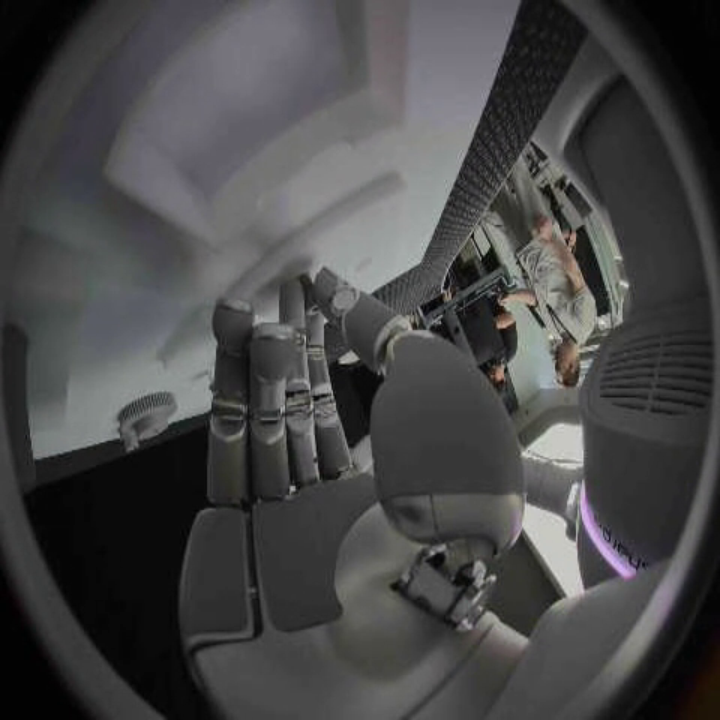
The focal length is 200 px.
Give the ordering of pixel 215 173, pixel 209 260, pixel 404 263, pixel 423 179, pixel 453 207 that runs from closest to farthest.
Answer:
pixel 215 173, pixel 209 260, pixel 423 179, pixel 453 207, pixel 404 263

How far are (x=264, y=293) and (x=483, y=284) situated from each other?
1.280m

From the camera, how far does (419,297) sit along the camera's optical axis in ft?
1.554

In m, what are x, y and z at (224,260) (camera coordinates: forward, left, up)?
(0.078, 0.061, 0.036)

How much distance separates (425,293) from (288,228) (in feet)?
1.426

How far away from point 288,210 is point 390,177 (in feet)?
0.176

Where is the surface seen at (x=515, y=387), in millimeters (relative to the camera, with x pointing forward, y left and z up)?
(2529, -2486, -367)

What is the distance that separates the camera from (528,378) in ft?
7.883

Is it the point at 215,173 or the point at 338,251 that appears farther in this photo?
the point at 338,251

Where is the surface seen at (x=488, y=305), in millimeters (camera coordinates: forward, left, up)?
(1139, -878, 280)

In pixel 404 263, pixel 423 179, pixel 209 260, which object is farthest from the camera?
pixel 404 263

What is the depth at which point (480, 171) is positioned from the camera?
0.383 ft

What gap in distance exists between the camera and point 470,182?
0.413ft

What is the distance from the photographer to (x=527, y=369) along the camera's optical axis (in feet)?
7.865

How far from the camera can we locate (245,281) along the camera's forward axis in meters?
0.099

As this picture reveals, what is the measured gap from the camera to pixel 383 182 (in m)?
0.087

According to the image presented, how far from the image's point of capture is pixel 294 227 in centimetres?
8.7

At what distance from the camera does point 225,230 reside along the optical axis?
0.065 m

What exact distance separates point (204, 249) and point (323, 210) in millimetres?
56

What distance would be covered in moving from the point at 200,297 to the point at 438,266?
13.54 inches

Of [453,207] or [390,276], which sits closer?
[453,207]

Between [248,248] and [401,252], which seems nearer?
[248,248]

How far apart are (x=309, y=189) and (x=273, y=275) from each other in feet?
0.162
